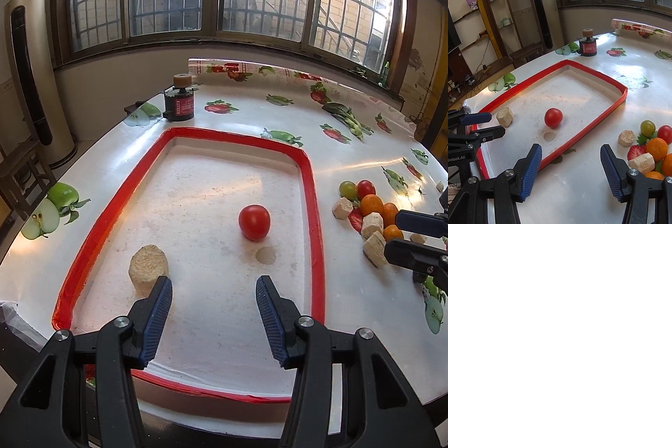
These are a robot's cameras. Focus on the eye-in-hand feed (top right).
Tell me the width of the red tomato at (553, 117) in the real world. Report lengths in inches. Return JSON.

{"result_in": 1.2}

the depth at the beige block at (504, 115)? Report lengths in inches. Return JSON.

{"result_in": 9.5}

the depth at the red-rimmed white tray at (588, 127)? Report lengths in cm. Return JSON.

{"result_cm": 20.1}

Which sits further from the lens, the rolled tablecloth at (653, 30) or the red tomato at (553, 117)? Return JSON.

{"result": "rolled tablecloth"}

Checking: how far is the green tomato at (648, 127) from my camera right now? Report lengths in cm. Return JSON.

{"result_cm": 18.9}

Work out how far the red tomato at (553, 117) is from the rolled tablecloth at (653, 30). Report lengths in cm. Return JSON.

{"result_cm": 50.9}

